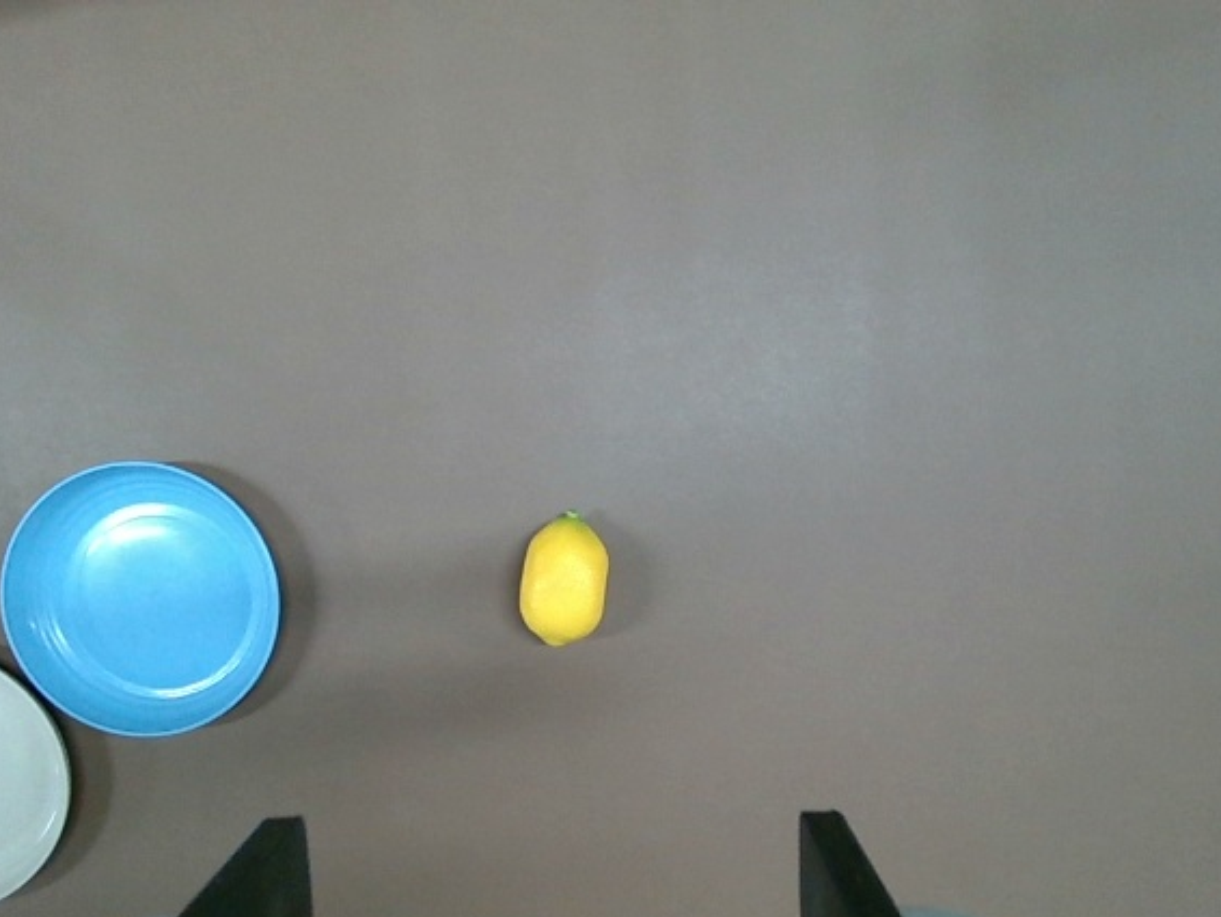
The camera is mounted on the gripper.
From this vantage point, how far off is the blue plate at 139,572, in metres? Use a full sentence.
In camera coordinates, the blue plate at 139,572 has a depth of 0.596 metres.
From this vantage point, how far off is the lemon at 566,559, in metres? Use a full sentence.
In camera coordinates, the lemon at 566,559 has a depth of 0.546 metres.
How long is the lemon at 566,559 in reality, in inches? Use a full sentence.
The object referred to as the lemon at 566,559 is roughly 3.6 inches long.
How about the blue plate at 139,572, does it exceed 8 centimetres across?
yes
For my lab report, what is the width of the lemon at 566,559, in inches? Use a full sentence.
The lemon at 566,559 is roughly 2.1 inches across.
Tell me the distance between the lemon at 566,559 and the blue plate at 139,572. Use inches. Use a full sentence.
The Euclidean distance from the lemon at 566,559 to the blue plate at 139,572 measures 12.4 inches.
